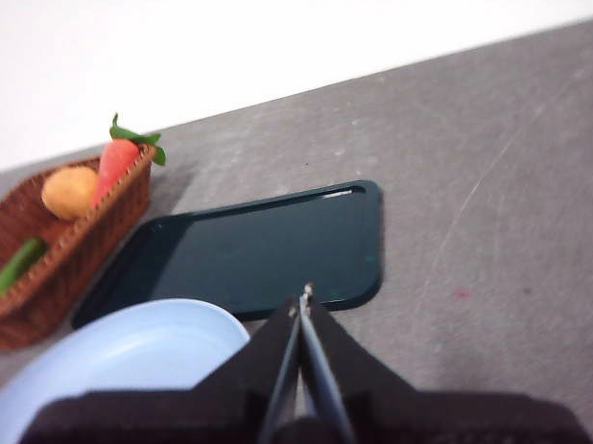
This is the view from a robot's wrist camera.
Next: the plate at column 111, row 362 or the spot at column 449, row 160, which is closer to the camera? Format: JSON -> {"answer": "plate at column 111, row 362"}
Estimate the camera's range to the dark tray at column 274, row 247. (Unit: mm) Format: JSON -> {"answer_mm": 381}
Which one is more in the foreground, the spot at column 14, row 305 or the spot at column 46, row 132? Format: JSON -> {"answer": "spot at column 14, row 305"}
